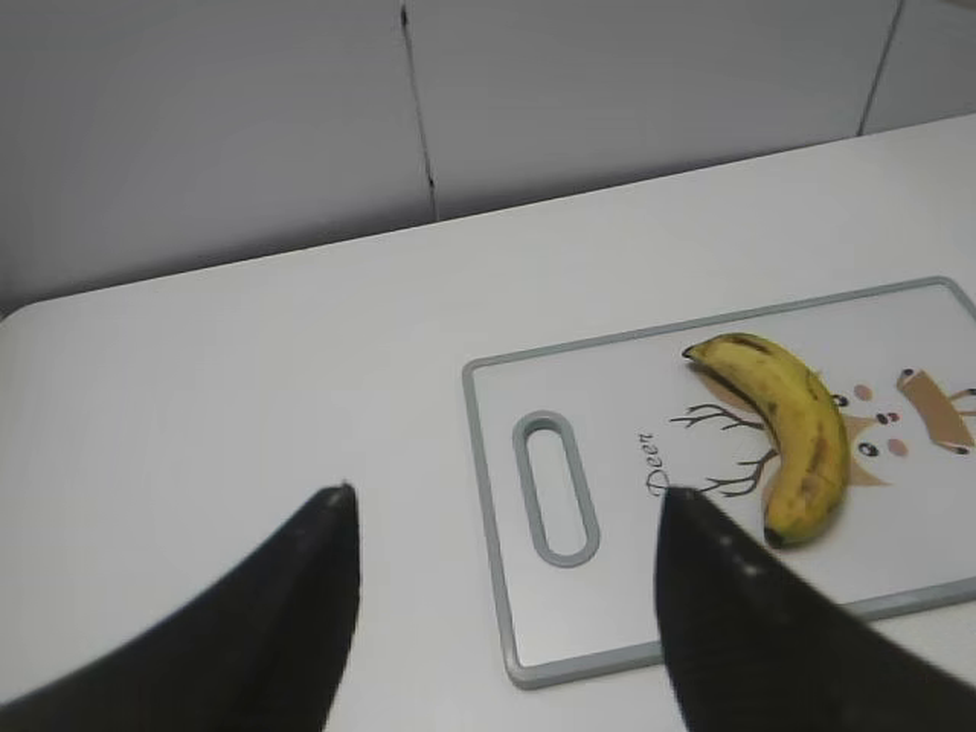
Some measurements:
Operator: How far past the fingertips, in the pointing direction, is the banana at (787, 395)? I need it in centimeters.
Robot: 31.0 cm
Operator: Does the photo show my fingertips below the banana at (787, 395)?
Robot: yes
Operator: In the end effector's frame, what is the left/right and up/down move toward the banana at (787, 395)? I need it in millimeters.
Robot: 173 mm right, 114 mm down
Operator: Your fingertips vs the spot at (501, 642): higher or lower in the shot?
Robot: higher
